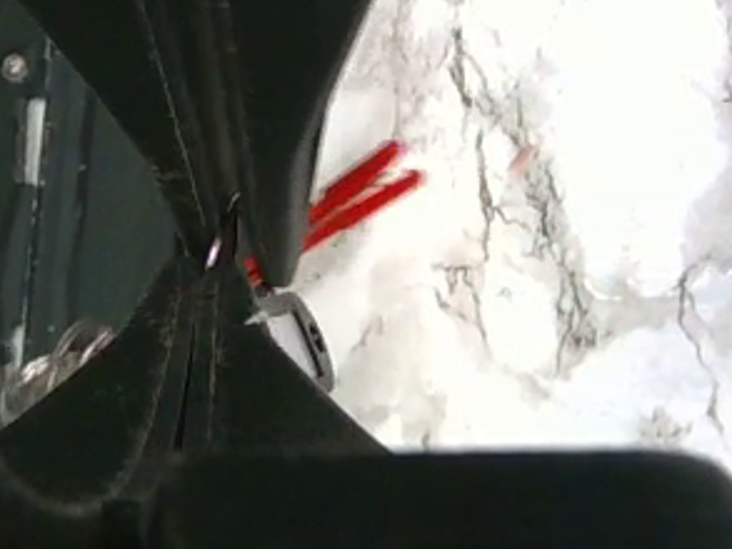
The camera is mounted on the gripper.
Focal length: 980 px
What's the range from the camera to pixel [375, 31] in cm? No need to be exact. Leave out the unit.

38

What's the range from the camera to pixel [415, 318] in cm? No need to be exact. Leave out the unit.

37

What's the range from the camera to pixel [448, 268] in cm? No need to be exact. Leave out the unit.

37

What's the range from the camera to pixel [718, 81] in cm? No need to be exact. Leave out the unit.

36

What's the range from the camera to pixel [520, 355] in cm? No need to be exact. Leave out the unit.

37

